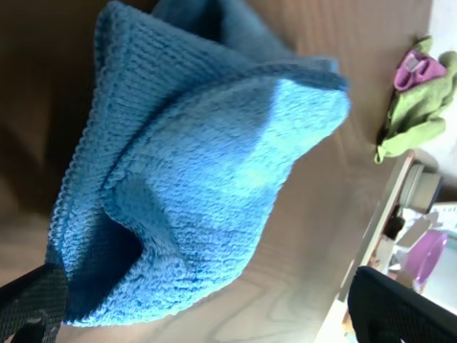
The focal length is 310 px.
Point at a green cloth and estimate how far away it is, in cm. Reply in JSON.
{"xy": [418, 104], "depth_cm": 51.9}
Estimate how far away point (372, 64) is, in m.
0.372
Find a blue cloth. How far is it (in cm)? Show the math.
Location: (209, 116)
Edges: (140, 321), (228, 48)
Size in the image = sqrt((228 - 140)^2 + (321 - 48)^2) = 287 px
True size: about 10.4 cm
Depth = focal length * true size / size in the image = 310 * 10.4 / 287 = 11.2 cm
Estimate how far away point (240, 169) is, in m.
0.148
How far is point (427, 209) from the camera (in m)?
1.182
